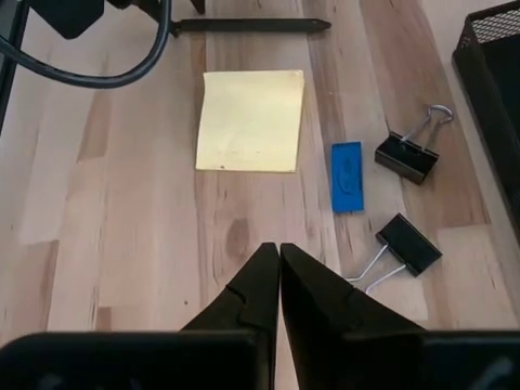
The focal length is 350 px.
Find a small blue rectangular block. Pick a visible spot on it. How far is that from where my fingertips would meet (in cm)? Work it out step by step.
Where the fingertips would meet: at (282, 256), depth ≈ 10.9 cm
Small blue rectangular block: at (347, 155), depth ≈ 23.3 cm
Ahead = object depth - fingertip depth = 23.3 - 10.9 = 12.4 cm
Right of the fingertips ≈ 5.5 cm
Down from the fingertips ≈ -4.5 cm
Distance = √(ahead² + right² + down²) = √(12.4² + 5.5² + (-4.5)²) = 14.3 cm
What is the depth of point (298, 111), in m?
0.26
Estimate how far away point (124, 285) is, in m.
0.26
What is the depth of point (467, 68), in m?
0.22
